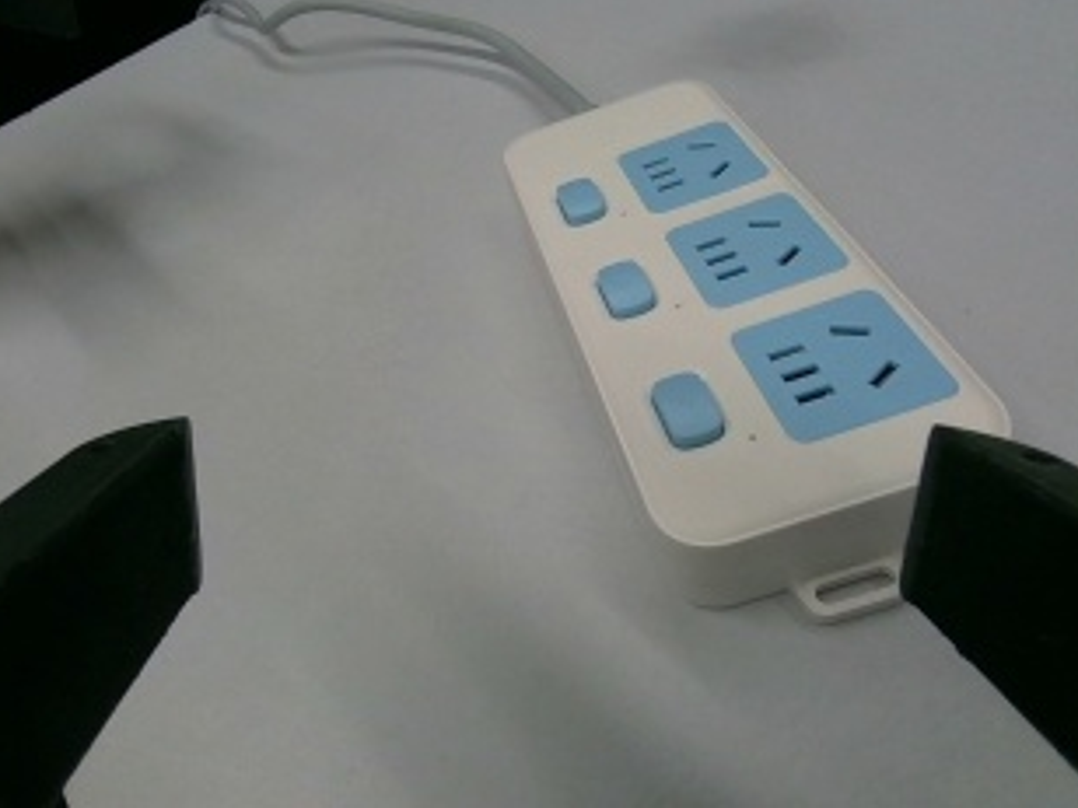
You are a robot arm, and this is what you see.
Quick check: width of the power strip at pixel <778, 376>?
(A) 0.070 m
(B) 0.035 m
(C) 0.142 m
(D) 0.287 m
A
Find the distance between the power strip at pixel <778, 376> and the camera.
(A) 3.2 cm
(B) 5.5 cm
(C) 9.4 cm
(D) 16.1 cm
D
